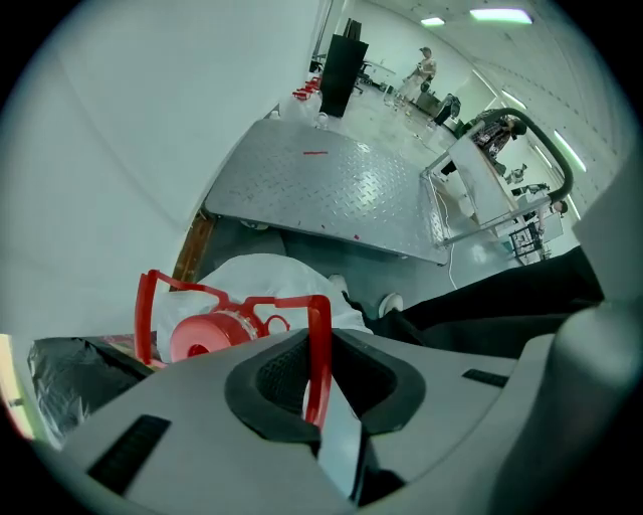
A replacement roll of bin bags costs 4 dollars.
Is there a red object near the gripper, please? Yes, there is
Work out how far the cart near 323,185 is from the camera's viewpoint. I need it in cm. Around 56.1 centimetres
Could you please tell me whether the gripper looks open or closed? I can't tell for sure
Check whether point 269,128 lies at a greater depth than point 227,212. Yes
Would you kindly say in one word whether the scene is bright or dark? Bright
distance camera point 438,260
I need it in cm. Around 61.4 centimetres
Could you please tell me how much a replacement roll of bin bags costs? 4 dollars
Give the depth of point 317,239 relative to the camera. I need it in cm. Around 68.2 centimetres
